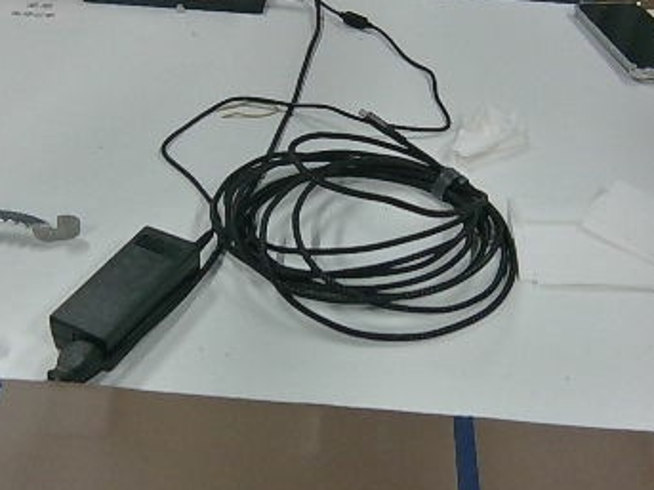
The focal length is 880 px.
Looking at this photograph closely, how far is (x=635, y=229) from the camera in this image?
2.266 feet

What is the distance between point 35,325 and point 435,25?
562 mm

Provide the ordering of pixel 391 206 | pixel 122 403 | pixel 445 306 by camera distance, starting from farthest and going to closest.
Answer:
pixel 391 206
pixel 445 306
pixel 122 403

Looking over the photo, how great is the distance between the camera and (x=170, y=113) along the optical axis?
2.610ft

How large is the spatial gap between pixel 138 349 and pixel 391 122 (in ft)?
1.122

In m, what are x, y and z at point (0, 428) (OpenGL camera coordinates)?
(-0.157, -0.088, -0.428)

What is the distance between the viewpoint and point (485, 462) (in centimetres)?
42.2

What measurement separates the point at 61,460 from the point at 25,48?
575 millimetres

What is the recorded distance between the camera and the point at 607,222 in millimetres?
696

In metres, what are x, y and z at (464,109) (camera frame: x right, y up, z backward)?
(0.129, 0.127, -0.823)

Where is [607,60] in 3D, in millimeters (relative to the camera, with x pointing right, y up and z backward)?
(291, 192, -908)

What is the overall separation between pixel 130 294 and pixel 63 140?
24.1 cm

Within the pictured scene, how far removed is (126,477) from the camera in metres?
0.410

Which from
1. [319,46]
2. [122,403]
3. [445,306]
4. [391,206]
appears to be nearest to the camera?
[122,403]

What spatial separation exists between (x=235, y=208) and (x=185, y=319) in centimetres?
11.2

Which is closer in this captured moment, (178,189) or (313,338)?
(313,338)

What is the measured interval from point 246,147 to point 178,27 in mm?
239

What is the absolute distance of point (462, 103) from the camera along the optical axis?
0.829 m

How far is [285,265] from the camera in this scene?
0.637 meters

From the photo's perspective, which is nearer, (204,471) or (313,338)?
(204,471)

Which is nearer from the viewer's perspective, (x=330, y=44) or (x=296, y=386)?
(x=296, y=386)

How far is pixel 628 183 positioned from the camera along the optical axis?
2.418 feet

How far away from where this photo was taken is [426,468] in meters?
0.418
